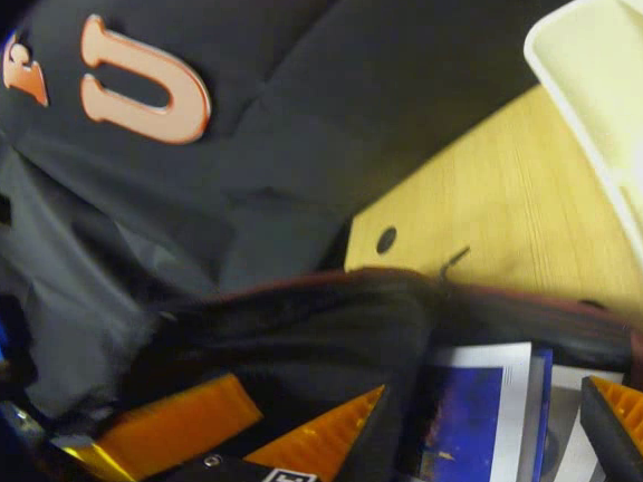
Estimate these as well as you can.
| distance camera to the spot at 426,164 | 22.8 inches |
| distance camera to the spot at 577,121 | 5.4 inches |
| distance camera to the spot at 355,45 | 14.6 inches |
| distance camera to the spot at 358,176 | 24.5 inches |
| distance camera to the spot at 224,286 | 31.3 inches |
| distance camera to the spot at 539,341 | 8.5 inches |
